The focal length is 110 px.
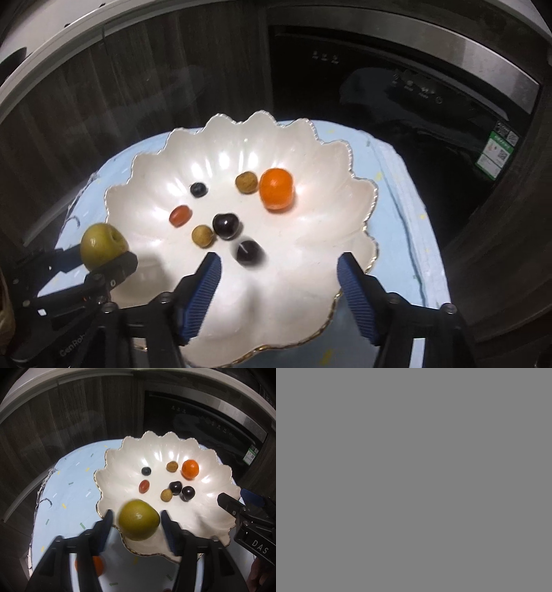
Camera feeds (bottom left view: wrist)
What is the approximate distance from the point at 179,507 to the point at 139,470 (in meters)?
0.122

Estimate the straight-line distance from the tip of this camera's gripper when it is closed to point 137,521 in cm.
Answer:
4.3

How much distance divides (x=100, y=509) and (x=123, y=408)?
0.521 m

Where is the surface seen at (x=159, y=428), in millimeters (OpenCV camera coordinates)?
(126, -304, 492)

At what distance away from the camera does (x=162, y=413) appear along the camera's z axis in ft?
1.355

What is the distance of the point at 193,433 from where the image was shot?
0.378m

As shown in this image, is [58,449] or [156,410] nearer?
[58,449]

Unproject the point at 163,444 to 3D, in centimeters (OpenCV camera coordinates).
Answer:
(7.2, -10.7, 25.3)

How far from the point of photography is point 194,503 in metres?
0.194

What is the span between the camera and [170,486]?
0.654 feet

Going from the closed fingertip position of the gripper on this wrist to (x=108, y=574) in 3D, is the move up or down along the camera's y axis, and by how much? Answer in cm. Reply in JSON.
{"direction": "down", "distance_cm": 10.9}

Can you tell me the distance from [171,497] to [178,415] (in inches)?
15.72

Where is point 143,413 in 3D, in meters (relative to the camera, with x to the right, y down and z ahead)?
(0.043, -0.402, 0.493)

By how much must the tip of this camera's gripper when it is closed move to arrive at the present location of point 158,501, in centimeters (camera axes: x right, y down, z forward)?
(4.5, -0.4, 6.9)

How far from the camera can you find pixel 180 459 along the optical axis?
0.251m

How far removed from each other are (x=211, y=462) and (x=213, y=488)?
0.065 m

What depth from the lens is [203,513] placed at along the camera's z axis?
176 mm

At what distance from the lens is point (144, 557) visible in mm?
143

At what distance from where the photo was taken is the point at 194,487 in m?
0.218

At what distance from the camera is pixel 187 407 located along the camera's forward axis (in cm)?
31.0

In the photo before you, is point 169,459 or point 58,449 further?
point 58,449

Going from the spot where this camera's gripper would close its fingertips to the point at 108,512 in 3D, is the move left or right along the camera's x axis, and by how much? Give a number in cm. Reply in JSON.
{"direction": "left", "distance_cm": 2.9}

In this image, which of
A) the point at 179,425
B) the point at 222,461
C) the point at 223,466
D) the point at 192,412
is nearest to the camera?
the point at 223,466

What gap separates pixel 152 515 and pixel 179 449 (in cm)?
22.1

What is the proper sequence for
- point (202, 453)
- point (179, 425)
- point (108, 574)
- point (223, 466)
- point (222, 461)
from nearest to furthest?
point (108, 574), point (223, 466), point (202, 453), point (222, 461), point (179, 425)

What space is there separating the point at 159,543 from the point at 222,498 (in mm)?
106

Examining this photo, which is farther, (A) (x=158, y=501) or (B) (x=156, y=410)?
(B) (x=156, y=410)
